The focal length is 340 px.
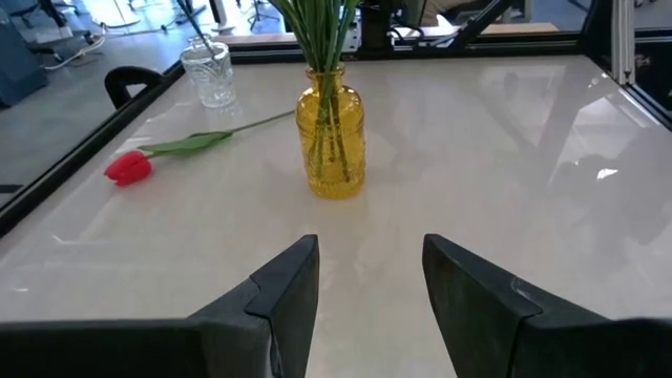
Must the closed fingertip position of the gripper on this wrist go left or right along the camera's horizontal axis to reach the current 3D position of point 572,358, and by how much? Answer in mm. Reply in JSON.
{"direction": "right", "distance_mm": 22}

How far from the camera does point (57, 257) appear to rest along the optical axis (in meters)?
0.323

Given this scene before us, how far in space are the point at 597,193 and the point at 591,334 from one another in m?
0.373

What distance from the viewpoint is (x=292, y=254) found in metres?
0.090

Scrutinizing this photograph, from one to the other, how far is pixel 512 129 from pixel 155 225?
0.434 metres

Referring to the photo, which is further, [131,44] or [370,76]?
[131,44]

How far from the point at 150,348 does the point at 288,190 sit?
13.41 inches

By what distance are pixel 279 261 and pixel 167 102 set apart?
1.874 ft

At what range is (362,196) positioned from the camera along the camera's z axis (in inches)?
14.13

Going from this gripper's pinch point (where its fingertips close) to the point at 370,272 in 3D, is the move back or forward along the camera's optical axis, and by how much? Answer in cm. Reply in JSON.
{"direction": "forward", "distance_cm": 17.9}

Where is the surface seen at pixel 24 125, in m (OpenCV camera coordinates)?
(-2.312, -0.489, 2.474)

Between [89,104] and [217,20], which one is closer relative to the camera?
[89,104]

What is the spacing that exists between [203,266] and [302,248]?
0.799 ft

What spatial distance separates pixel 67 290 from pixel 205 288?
124 mm

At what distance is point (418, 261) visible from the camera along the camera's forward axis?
292 mm

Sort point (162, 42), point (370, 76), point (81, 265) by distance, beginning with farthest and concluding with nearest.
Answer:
point (162, 42), point (370, 76), point (81, 265)

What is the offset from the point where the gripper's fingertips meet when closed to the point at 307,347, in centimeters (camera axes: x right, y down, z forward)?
(-1.9, 2.1, -2.1)

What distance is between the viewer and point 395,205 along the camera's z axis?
346 millimetres

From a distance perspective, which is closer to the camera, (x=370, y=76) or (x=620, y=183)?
(x=620, y=183)

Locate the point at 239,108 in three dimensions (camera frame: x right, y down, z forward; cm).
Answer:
(-15.4, -12.9, 52.6)

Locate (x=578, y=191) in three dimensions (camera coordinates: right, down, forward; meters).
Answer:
(0.242, 0.000, 0.342)

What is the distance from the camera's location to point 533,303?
0.205 ft

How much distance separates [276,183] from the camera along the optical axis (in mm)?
385

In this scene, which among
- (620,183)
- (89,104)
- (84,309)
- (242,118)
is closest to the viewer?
(84,309)

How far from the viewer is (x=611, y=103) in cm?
46.4

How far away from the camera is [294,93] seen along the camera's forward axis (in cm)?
55.1

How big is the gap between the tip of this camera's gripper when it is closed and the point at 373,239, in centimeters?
20.7
